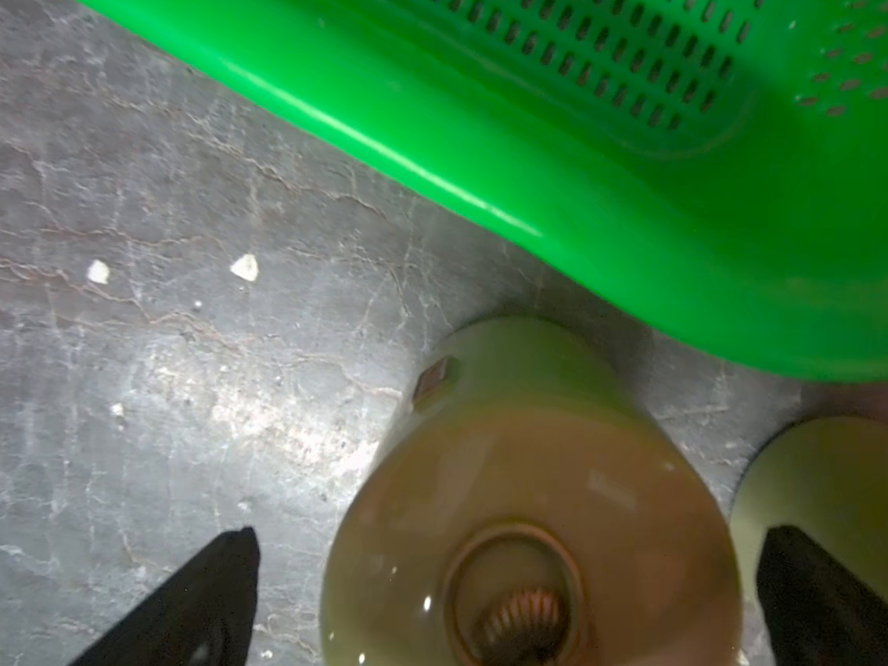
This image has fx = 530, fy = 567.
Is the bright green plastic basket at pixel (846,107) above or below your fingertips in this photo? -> The bright green plastic basket at pixel (846,107) appears above the fingertips in the photo.
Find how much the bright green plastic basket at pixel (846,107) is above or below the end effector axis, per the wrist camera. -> Estimate: 60 mm up.
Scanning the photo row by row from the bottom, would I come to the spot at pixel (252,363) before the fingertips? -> No.
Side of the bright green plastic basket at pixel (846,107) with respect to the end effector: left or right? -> right
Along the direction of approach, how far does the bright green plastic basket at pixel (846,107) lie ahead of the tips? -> Approximately 81 mm.
